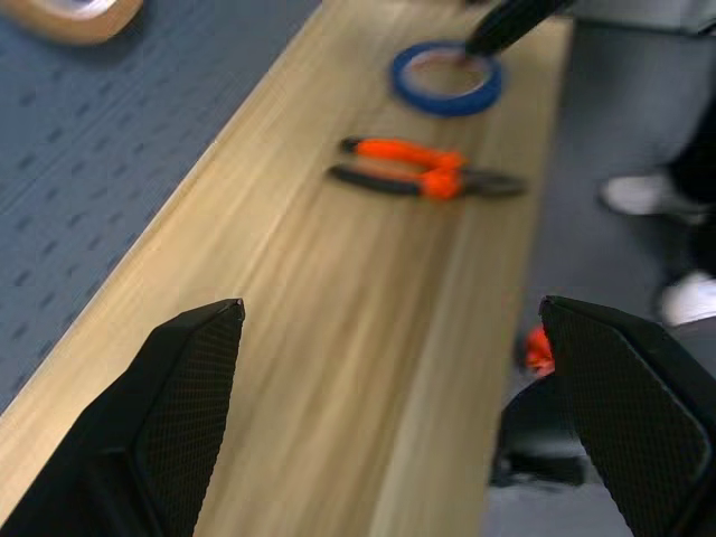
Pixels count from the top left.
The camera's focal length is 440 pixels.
In terms of distance to the camera, between the spot at pixel (165, 403) and the spot at pixel (283, 128) the larger belongs to the spot at pixel (283, 128).
In terms of distance to the camera, between the spot at pixel (195, 116) and the spot at pixel (397, 307) the larger belongs to the spot at pixel (195, 116).
In terms of distance to the camera, between the spot at pixel (246, 24) and the spot at pixel (344, 393) the larger belongs to the spot at pixel (246, 24).
